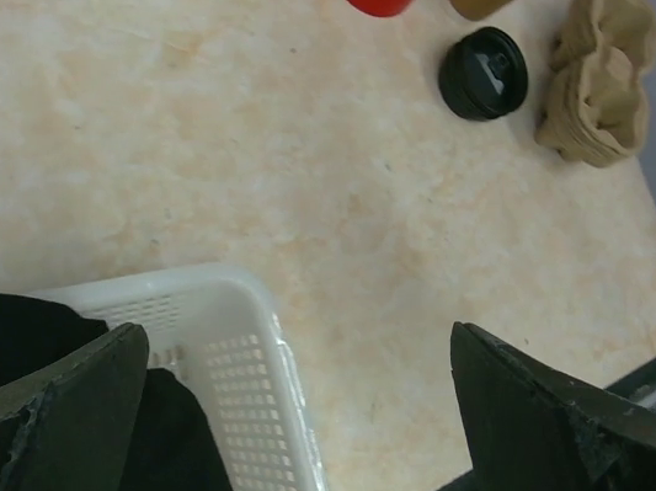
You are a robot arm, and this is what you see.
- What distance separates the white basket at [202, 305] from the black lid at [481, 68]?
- My estimate is 40.4cm.
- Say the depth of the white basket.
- Its depth is about 36.8cm.
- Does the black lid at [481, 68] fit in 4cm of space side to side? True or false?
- false
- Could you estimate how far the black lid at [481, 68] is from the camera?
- The black lid at [481, 68] sits about 56.3cm away.
